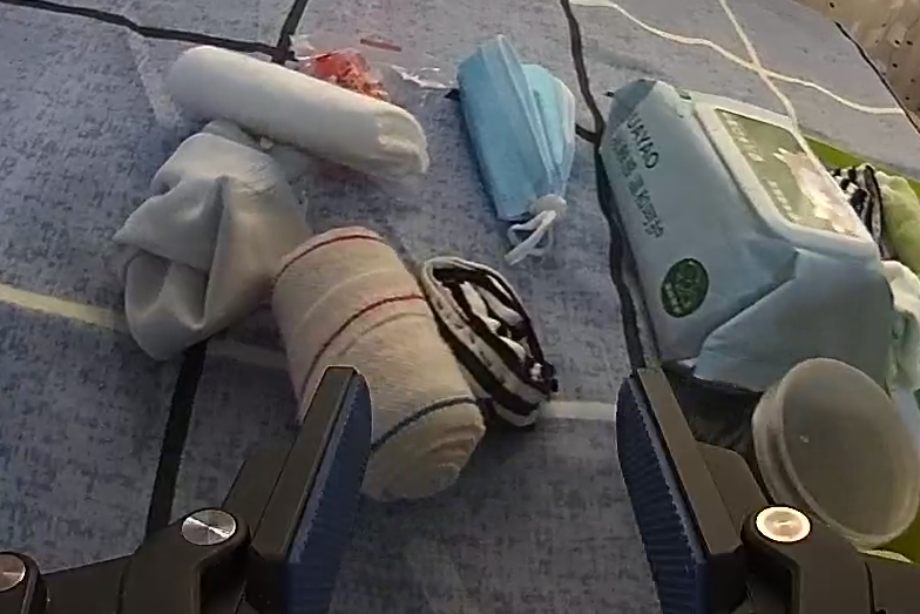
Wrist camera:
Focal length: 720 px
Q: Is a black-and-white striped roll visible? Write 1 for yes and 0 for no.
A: 1
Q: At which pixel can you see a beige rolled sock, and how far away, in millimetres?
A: (x=380, y=356), 189 millimeters
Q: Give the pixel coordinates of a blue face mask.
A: (x=516, y=133)
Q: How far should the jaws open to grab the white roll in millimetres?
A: Maybe 26 millimeters.
